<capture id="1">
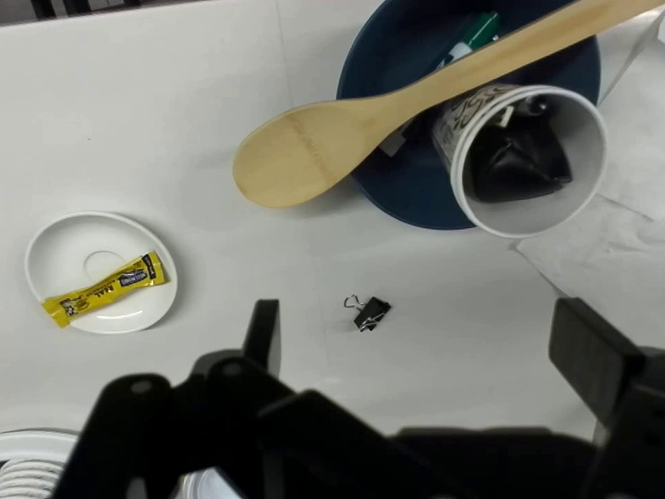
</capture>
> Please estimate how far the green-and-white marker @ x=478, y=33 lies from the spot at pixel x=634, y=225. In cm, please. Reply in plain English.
The green-and-white marker @ x=478, y=33 and the spot at pixel x=634, y=225 are 24.6 cm apart.
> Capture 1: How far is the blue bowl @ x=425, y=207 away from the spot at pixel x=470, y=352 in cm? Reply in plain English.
The distance separating the blue bowl @ x=425, y=207 and the spot at pixel x=470, y=352 is roughly 21.1 cm.
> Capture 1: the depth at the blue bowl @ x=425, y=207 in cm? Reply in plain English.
From the lens, the blue bowl @ x=425, y=207 is about 39.2 cm away.
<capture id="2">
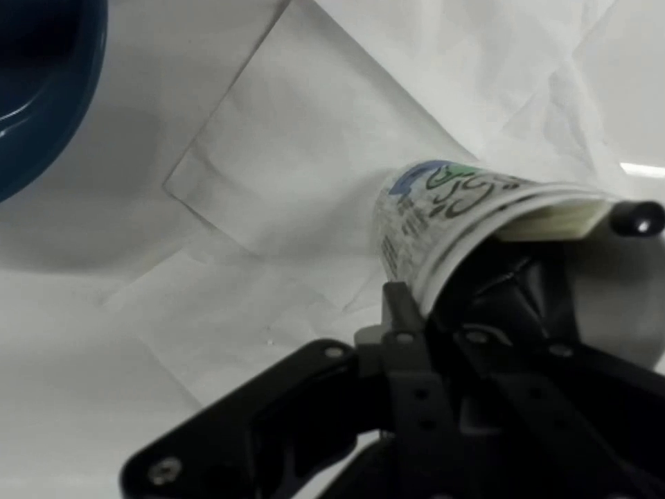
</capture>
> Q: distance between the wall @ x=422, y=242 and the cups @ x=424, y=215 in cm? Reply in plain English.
The distance separating the wall @ x=422, y=242 and the cups @ x=424, y=215 is roughly 1.9 cm.
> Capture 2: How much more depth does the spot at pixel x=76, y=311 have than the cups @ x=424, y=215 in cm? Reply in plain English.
The additional distance from the camera to the spot at pixel x=76, y=311, beyond the cups @ x=424, y=215, is 9.3 cm.
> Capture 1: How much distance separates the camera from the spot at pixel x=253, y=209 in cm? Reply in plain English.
The spot at pixel x=253, y=209 has a depth from the camera of 42.6 cm.
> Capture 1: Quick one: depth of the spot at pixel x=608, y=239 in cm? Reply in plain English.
The distance between the lens and the spot at pixel x=608, y=239 is 47.7 cm.
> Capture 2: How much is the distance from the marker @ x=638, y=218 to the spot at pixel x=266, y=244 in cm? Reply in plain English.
The direct distance between the marker @ x=638, y=218 and the spot at pixel x=266, y=244 works out to 18.6 cm.
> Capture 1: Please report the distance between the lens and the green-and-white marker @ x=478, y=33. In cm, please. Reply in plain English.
In camera coordinates, the green-and-white marker @ x=478, y=33 has a depth of 35.9 cm.
